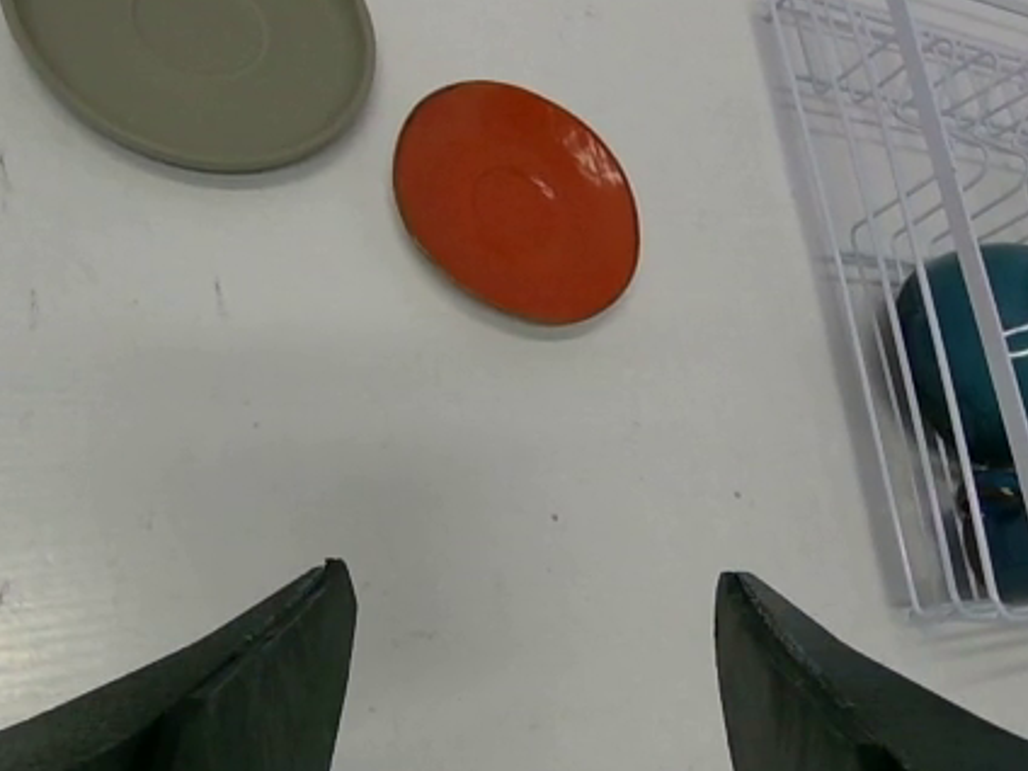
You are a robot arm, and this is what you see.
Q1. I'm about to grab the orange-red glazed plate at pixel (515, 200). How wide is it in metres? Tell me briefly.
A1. I'd say 0.120 m.

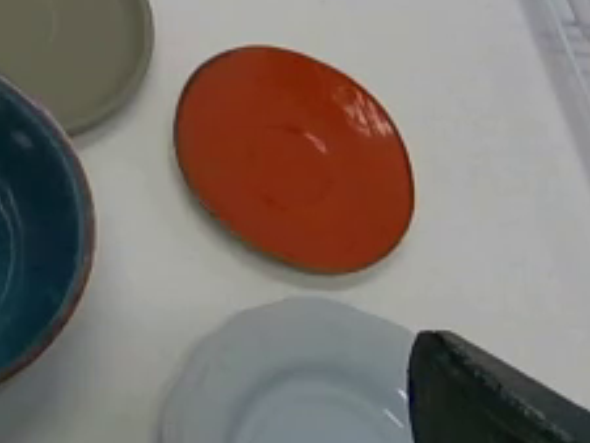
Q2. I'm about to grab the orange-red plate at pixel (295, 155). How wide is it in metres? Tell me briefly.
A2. I'd say 0.120 m.

